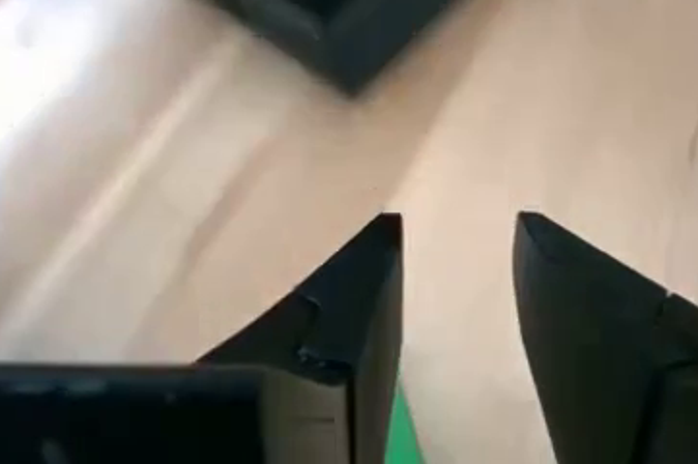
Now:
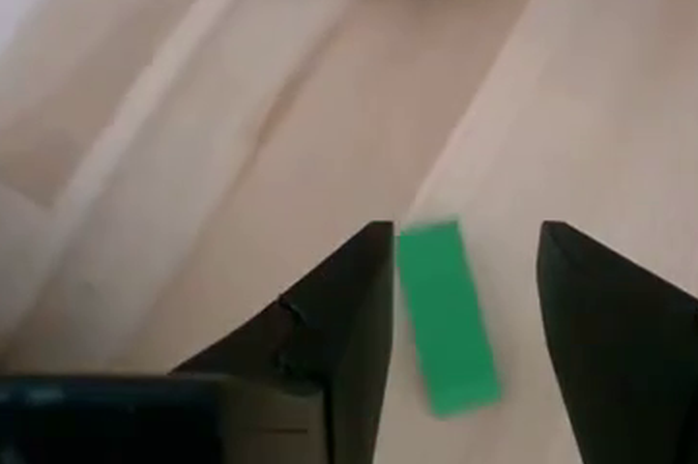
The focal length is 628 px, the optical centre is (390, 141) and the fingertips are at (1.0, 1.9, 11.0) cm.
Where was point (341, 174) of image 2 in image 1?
[267, 280]
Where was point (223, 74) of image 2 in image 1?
[162, 199]
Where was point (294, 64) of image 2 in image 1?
[228, 184]
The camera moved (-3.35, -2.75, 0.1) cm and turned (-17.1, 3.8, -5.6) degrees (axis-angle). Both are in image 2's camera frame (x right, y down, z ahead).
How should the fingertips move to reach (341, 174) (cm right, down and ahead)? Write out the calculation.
Match in image 1: (267, 280)
Lens distortion: small
Without the rotation = (267, 280) rotated by (17.1, -3.8, 5.6) degrees = (222, 76)
Parallax in x = 222 - 341 = -119 px
Pixels from centre = 222 - 390 = -168 px
Depth = (focal length * move right - pixels from centre * move ahead) / parallax = (628 * (-3.35) - (-168) * 0.1) / (-119) = (-2103.8 - (-16.8)) / (-119) = -2087 / (-119) = 17.5 cm
Right of the camera = (x - centre x) * depth / focal length = (341 - 390) * 17.5 / 628 = -1.4 cm
Down from the camera = (y - centre y) * depth / focal length = (174 - 141) * 17.5 / 628 = 0.9 cm
From the fingertips = (right, down, depth) - fingertips = (-1.4, 0.9, 17.5) - (1.0, 1.9, 11.0) = (-2.4, -1.0, 6.5) cm
Between the fingers? no
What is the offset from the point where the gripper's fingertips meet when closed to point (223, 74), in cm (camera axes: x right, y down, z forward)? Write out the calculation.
Match in image 1: (162, 199)
Lens distortion: small
Without the rotation = (162, 199) rotated by (17.1, -3.8, 5.6) degrees = (112, -17)
Parallax in x = 112 - 223 = -111 px
Pixels from centre = 112 - 390 = -278 px
Depth = (focal length * move right - pixels from centre * move ahead) / parallax = (628 * (-3.35) - (-278) * 0.1) / (-111) = (-2103.8 - (-27.8)) / (-111) = -2076 / (-111) = 18.7 cm
Right of the camera = (x - centre x) * depth / focal length = (223 - 390) * 18.7 / 628 = -5.0 cm
Down from the camera = (y - centre y) * depth / focal length = (74 - 141) * 18.7 / 628 = -2.0 cm
From the fingertips = (right, down, depth) - fingertips = (-5.0, -2.0, 18.7) - (1.0, 1.9, 11.0) = (-6.0, -3.9, 7.7) cm
Between the fingers? no
